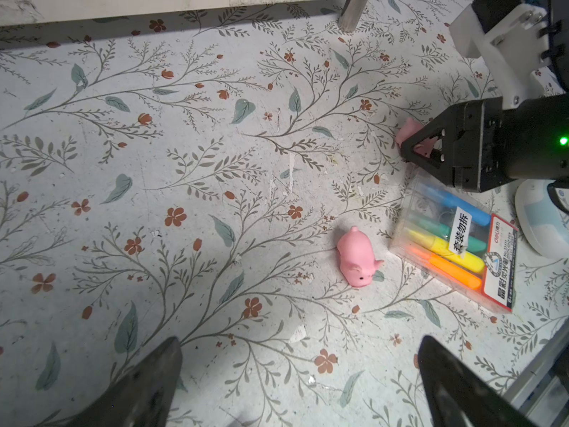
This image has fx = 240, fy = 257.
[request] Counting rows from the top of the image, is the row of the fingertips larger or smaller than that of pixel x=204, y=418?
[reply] smaller
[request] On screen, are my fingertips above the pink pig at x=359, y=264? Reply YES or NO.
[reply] NO
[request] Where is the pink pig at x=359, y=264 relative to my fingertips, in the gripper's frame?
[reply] 5.3 cm to the right, then 4.0 cm down, then 10.2 cm forward
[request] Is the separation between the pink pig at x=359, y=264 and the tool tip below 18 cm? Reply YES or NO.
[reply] YES
